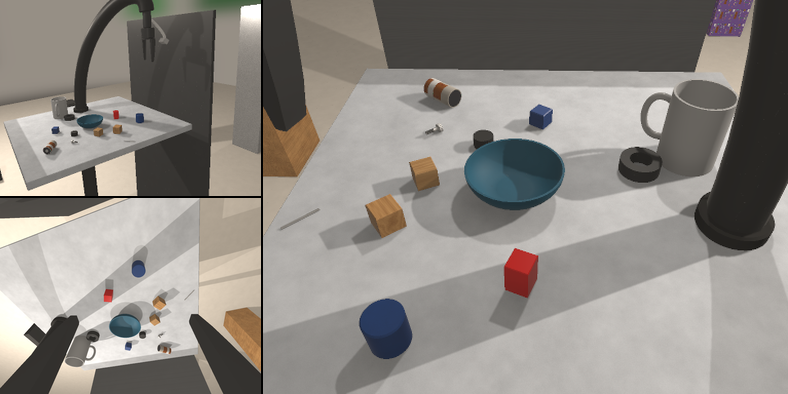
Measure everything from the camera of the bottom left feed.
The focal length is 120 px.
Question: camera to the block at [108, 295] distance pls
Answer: The camera is 41.1 cm from the block at [108, 295].

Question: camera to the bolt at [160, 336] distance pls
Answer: The camera is 57.4 cm from the bolt at [160, 336].

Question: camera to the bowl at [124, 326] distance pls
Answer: The camera is 54.6 cm from the bowl at [124, 326].

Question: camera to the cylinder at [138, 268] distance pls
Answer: The camera is 35.6 cm from the cylinder at [138, 268].

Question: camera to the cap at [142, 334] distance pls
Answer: The camera is 55.8 cm from the cap at [142, 334].

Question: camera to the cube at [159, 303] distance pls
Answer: The camera is 43.6 cm from the cube at [159, 303].

